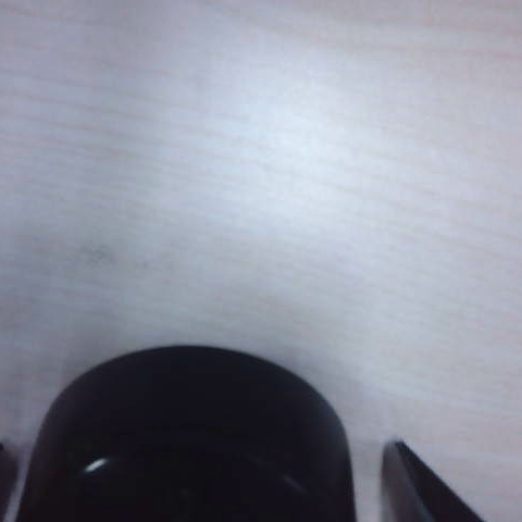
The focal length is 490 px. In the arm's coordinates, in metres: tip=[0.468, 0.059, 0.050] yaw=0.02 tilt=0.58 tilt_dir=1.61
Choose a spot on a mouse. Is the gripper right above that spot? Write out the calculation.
Mouse: at (184, 436)
Where the gripper would land: (200, 451)
Error right in the picture: about 0.000 m
Error up in the picture: about 0.011 m
Picture right, in the arm's axes = (cos(yaw), sin(yaw)) = (cos(0.02), sin(0.02)) = (1.000, 0.020)
Picture up, in the arm's axes = (-sin(yaw), cos(yaw)) = (-0.020, 1.000)
Move = error right * picture right + error up * picture up = 0.000 * (1.000, 0.020) + 0.011 * (-0.020, 1.000) = (0.000, 0.011) m
Target = tip + move = (0.468, 0.059) + (0.000, 0.011) = (0.468, 0.070) m
Distance to move = sqrt(0.000^2 + 0.011^2) = 0.011 m
Lined up (within 0.02 m)? 0.011 < 0.02, so yes
